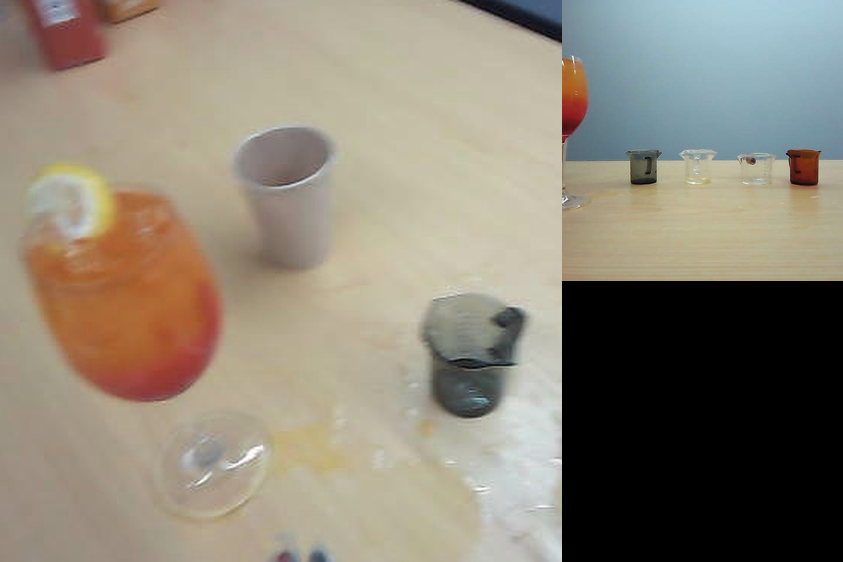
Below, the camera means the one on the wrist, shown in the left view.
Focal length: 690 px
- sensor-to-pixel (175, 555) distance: 16.3 in.
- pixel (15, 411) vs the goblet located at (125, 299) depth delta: 8.5 in.
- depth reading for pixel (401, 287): 20.7 in.
